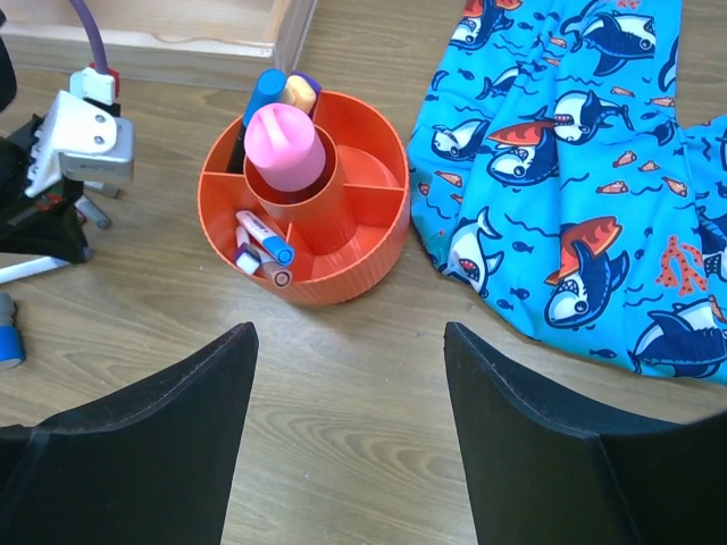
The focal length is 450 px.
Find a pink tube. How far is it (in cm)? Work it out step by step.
Pixel: (282, 142)
Endpoints: (257, 110), (313, 182)
Size in the image = √((313 − 257)² + (182 − 110)²) = 91 px
True size ≈ 5.1 cm
Distance = focal length × true size ÷ size in the image = 450 × 5.1 ÷ 91 = 25.2 cm
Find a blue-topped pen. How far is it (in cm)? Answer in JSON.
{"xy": [269, 87], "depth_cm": 26.6}
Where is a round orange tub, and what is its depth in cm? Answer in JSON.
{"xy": [342, 277], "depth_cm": 29.4}
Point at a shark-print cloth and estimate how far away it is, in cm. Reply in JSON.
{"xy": [569, 169], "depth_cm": 32.8}
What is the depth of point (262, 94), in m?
0.26
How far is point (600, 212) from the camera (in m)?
0.32
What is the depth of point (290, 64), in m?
0.44
